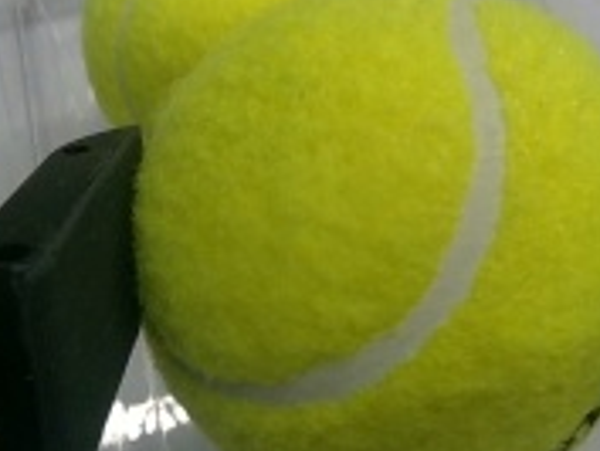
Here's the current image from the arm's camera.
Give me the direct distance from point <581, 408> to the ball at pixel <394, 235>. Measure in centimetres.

3.0

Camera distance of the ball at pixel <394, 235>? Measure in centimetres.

7.7

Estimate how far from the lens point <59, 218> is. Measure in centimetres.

8.3

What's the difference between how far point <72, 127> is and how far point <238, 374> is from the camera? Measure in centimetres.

11.5

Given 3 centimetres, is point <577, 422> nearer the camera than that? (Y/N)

N

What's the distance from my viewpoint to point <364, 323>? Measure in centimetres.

7.8

